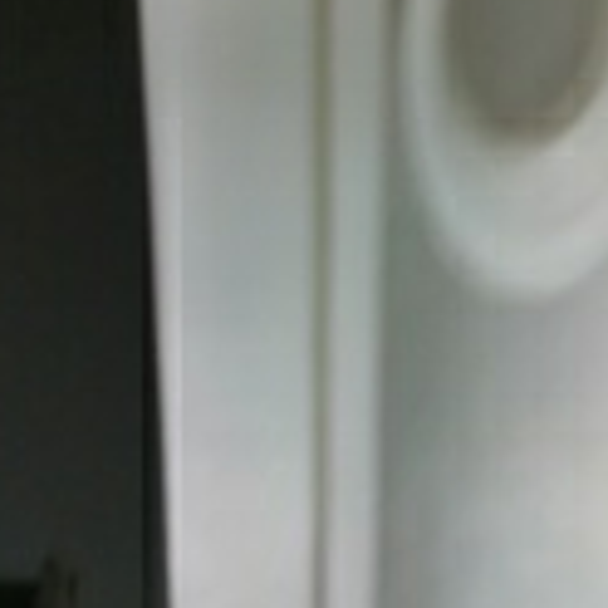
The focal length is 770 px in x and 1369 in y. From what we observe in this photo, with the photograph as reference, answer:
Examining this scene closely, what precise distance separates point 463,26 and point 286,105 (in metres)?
0.031

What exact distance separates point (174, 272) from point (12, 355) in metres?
0.052

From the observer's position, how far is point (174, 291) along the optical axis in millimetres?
101

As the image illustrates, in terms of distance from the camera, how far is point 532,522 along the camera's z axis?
0.130 m

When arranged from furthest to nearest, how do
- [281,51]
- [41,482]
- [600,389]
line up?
1. [41,482]
2. [600,389]
3. [281,51]

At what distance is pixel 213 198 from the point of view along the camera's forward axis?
3.83 inches

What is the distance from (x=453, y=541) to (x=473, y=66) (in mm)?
47

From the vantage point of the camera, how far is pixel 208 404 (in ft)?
0.340

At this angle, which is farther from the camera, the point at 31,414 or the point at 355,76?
the point at 31,414

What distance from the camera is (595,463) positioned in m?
0.126

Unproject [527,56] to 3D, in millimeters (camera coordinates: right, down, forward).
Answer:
(33, -20, 111)

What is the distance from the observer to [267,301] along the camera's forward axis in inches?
3.93

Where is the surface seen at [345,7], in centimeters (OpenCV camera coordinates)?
(0.5, -2.0, 9.1)

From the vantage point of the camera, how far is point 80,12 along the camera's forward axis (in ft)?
0.404

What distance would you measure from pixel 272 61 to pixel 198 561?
41 millimetres

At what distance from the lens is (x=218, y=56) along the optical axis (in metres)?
0.093

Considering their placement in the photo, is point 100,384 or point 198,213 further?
point 100,384

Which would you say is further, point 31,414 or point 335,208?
point 31,414

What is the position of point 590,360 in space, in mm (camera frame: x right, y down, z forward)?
(46, 5, 122)

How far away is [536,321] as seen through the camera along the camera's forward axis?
4.79 inches

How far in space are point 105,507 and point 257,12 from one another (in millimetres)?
72

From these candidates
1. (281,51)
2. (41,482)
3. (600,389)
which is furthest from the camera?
(41,482)
